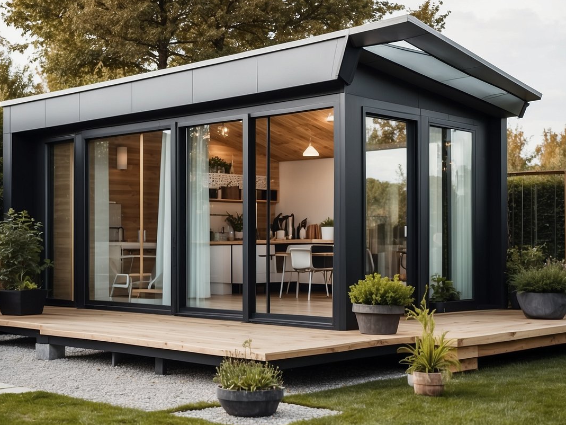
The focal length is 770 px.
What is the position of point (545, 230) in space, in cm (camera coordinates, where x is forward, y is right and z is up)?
(1052, 359, -24)

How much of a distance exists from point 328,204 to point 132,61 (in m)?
6.76

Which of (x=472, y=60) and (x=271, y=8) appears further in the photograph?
(x=271, y=8)

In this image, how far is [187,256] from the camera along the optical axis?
27.8 feet

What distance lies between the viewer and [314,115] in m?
10.1

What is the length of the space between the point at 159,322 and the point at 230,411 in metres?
3.18

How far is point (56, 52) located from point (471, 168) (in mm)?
12024

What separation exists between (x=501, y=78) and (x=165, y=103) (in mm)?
3554

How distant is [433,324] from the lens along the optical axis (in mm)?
5272

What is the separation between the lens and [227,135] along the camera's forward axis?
341 inches

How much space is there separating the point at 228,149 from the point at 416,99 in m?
2.51

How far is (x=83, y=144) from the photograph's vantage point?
9.47 m

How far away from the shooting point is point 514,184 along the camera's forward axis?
10676 millimetres

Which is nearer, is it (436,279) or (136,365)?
(136,365)

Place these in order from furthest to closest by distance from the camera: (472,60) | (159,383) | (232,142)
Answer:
1. (232,142)
2. (472,60)
3. (159,383)

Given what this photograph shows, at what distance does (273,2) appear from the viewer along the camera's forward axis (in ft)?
53.3

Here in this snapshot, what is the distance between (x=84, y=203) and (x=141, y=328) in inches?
111

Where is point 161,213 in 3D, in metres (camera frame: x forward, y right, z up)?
(8.68, -1.38, -0.02)

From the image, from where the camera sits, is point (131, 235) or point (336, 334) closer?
point (336, 334)

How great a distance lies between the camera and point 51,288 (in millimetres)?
10030

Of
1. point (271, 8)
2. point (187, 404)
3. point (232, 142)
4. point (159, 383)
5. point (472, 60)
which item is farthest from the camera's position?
point (271, 8)

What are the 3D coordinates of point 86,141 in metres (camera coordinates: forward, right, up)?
(9.47, -2.45, 0.88)

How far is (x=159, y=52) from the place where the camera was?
55.7ft
